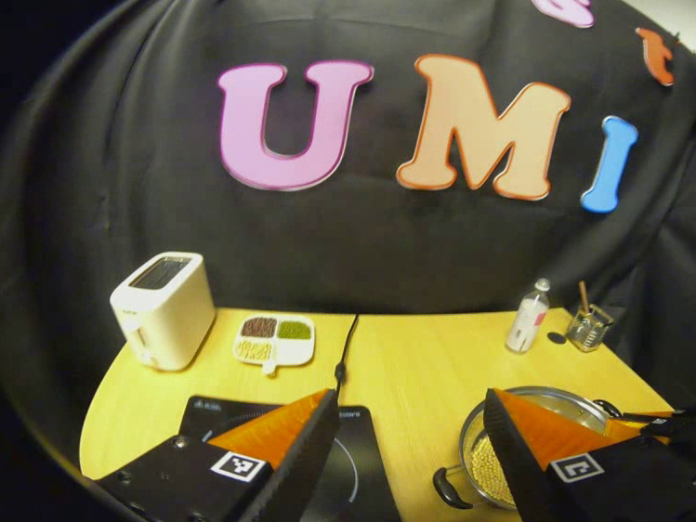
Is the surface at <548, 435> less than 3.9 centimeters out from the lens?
No.

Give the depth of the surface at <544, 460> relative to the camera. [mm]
61 millimeters.

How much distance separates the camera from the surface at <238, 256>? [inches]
24.0 inches.

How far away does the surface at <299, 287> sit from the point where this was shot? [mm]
639 millimeters.

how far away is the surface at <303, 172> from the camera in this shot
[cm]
52.2 centimeters.

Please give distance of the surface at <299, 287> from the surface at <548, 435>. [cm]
59.1 centimeters.

